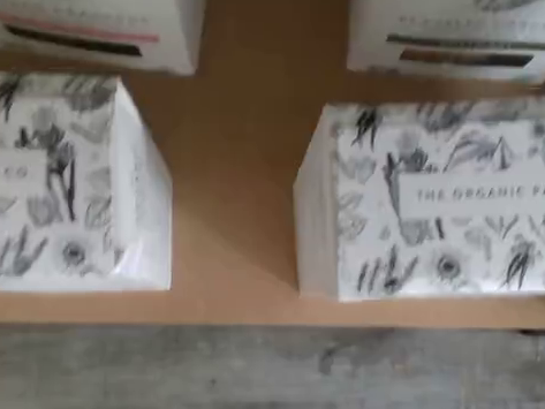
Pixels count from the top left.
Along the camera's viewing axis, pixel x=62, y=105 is 219 millimetres out.
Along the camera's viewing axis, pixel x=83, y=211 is 217 millimetres out.
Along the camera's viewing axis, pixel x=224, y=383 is 460 millimetres out.
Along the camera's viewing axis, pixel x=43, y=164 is 217 millimetres out.
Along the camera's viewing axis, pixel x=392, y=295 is 222 millimetres out.
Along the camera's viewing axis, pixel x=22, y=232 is 217 millimetres out.
